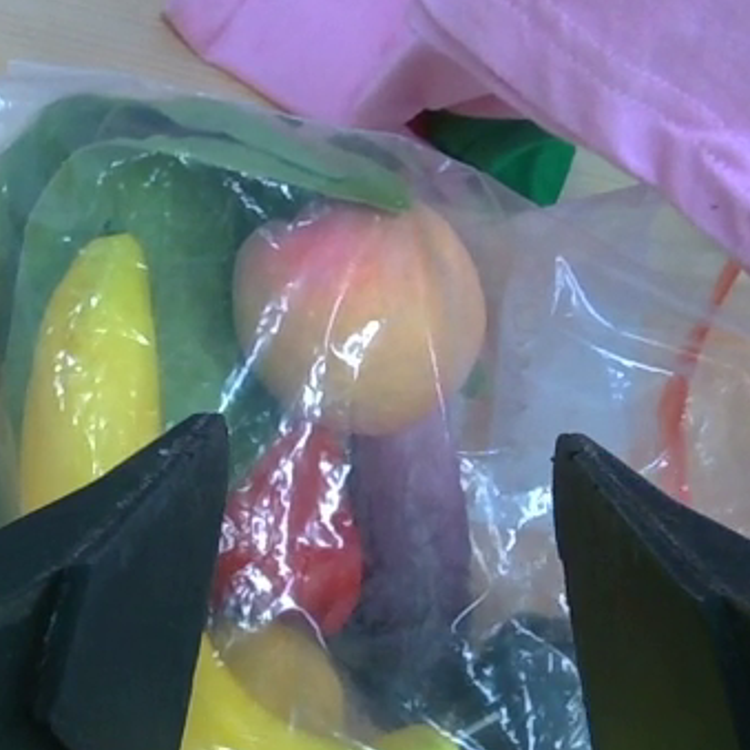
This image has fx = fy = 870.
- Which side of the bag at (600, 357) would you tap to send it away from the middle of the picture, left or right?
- left
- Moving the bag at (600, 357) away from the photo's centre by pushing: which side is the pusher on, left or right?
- left
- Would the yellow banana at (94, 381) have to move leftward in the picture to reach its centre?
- no
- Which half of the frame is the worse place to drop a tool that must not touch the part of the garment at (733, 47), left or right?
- right
